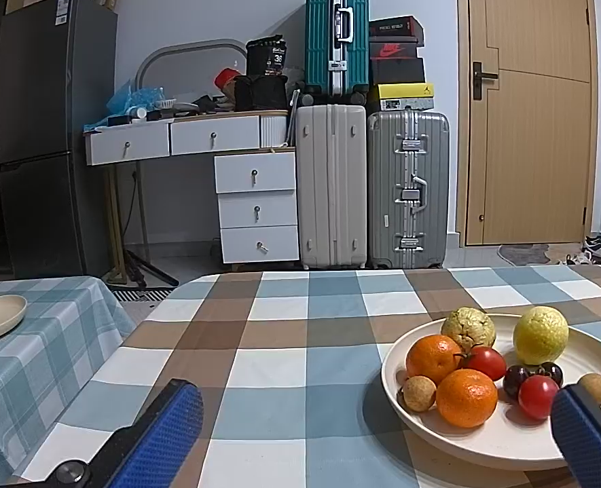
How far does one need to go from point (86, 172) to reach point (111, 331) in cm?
127.1

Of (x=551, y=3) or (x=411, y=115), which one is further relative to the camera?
(x=551, y=3)

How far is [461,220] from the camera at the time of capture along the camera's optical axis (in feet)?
7.477

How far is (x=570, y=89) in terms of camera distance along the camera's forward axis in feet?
6.650

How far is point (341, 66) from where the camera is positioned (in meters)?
1.670

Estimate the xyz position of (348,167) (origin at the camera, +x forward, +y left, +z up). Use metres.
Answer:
(1.724, -0.197, 0.319)

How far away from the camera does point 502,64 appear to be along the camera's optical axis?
6.645ft

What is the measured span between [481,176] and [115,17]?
2318 millimetres

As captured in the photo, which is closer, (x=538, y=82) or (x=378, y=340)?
(x=378, y=340)

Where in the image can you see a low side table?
(13, 339)

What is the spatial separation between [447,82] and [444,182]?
744 mm

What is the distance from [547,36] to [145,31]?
2.339m

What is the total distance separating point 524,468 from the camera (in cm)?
18.1

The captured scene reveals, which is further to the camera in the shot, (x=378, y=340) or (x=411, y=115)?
(x=411, y=115)

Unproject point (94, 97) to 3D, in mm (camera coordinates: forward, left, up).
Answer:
(1874, 1085, 744)

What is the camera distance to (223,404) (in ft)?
0.989

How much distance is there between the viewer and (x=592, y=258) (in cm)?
170.2

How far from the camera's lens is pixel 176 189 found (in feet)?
7.273
